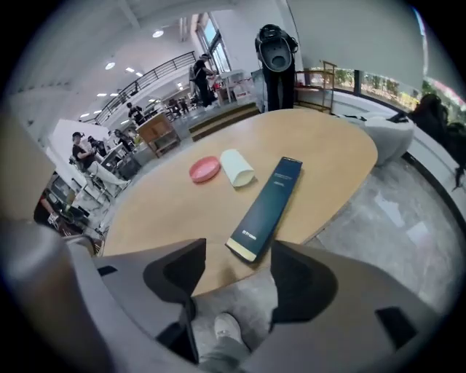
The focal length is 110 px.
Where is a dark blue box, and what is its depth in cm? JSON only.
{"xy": [266, 207], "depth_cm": 14.7}
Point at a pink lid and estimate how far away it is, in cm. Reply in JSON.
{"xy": [204, 168], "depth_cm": 28.3}
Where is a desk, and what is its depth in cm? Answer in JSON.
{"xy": [327, 153], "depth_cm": 20.0}
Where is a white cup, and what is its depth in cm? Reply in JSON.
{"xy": [237, 167], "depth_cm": 20.3}
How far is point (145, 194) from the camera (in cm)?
30.8
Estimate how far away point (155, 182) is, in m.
0.33
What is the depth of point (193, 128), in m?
1.95
